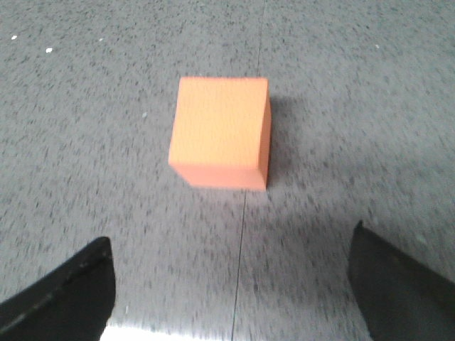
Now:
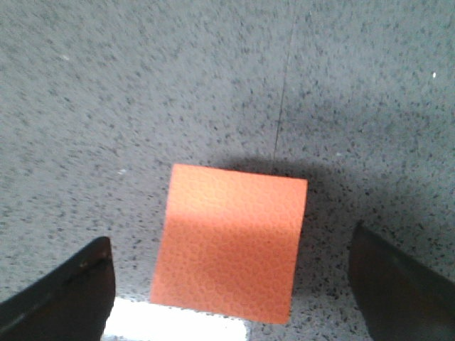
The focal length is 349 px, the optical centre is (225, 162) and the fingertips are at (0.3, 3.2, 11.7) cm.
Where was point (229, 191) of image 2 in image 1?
[217, 90]
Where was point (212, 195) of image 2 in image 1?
[206, 94]
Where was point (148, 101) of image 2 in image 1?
[163, 64]
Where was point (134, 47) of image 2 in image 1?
[150, 28]
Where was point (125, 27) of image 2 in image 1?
[143, 15]
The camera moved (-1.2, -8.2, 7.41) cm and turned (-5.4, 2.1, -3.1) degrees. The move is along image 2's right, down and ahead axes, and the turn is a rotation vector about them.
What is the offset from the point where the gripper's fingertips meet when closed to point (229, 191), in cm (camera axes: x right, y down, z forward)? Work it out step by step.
Same point in image 1: (217, 90)
Lens distortion: small
Without the rotation = (217, 90) rotated by (5.4, -2.1, 3.1) degrees = (209, 54)
Parallax in y = 54 - 191 = -137 px
Pixels from centre = 54 - 162 = -108 px
Depth = (focal length · move down - pixels from centre · move ahead) / parallax = (349 · (-8.2) - (-108) · 7.41) / (-137) = (-2861.8 - (-800.28)) / (-137) = -2061.52 / (-137) = 15.0 cm
Right of the camera = (x - centre x) · depth / focal length = (229 - 225) · 15.0 / 349 = 0.2 cm
Down from the camera = (y - centre y) · depth / focal length = (191 - 162) · 15.0 / 349 = 1.2 cm
Offset = (right, down, depth) - fingertips = (0.2, 1.2, 15.0) - (0.3, 3.2, 11.7) = (-0.1, -2.0, 3.3) cm
Between the fingers? no
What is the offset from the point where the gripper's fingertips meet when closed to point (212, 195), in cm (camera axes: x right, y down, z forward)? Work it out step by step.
Same point in image 1: (206, 94)
Lens distortion: small
Without the rotation = (206, 94) rotated by (5.4, -2.1, 3.1) degrees = (197, 58)
Parallax in y = 58 - 195 = -137 px
Pixels from centre = 58 - 162 = -104 px
Depth = (focal length · move down - pixels from centre · move ahead) / parallax = (349 · (-8.2) - (-104) · 7.41) / (-137) = (-2861.8 - (-770.64)) / (-137) = -2091.16 / (-137) = 15.3 cm
Right of the camera = (x - centre x) · depth / focal length = (212 - 225) · 15.3 / 349 = -0.6 cm
Down from the camera = (y - centre y) · depth / focal length = (195 - 162) · 15.3 / 349 = 1.4 cm
Offset = (right, down, depth) - fingertips = (-0.6, 1.4, 15.3) - (0.3, 3.2, 11.7) = (-0.9, -1.8, 3.6) cm
Between the fingers? no
